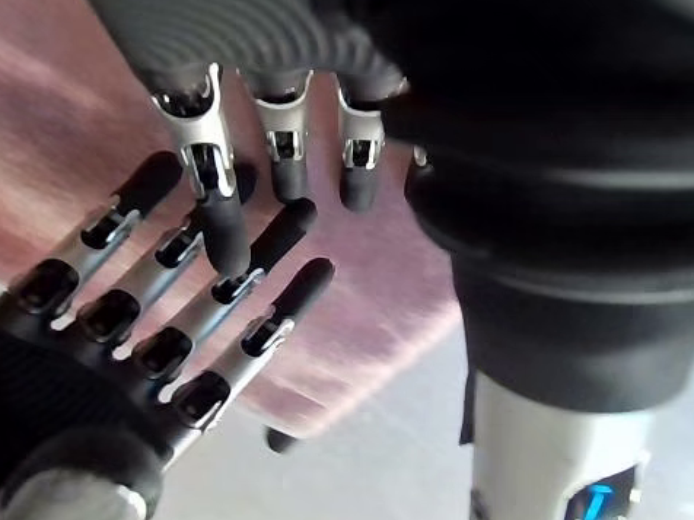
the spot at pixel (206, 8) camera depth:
2.5 inches.
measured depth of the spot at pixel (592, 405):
2.8 inches.
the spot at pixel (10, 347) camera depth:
3.9 inches.
